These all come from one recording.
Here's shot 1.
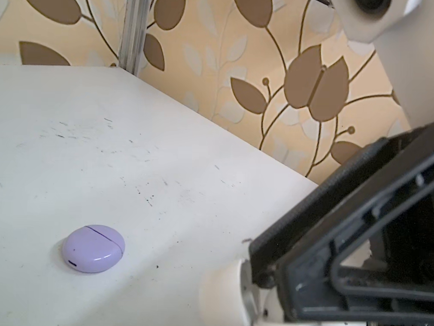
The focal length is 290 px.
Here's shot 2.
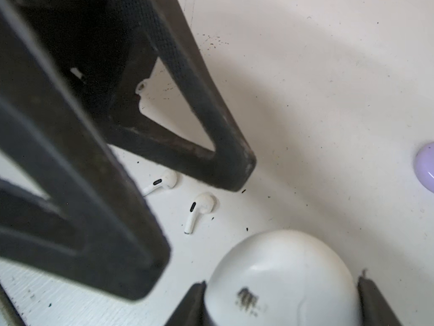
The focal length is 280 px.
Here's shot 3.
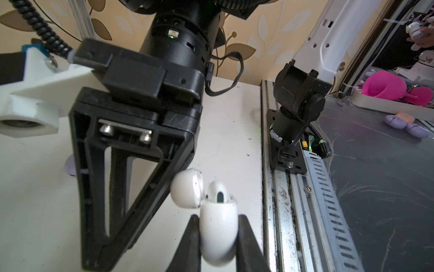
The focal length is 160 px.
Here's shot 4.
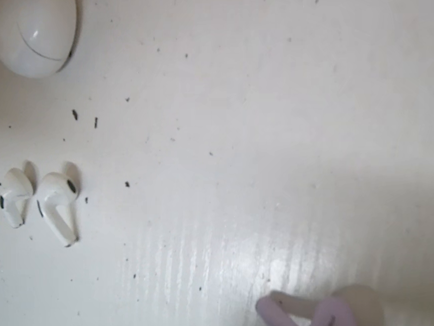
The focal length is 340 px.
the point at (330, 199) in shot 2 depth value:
0.24 metres
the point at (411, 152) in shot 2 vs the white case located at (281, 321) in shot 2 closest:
The white case located at (281, 321) in shot 2
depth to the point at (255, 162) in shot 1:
0.61 metres
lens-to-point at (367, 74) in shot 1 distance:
0.58 metres
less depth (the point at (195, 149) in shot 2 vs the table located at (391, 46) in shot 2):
The point at (195, 149) in shot 2
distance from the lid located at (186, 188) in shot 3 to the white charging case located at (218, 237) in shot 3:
0.03 metres
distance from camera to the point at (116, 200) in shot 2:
0.06 metres
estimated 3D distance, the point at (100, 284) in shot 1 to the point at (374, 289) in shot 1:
0.27 metres
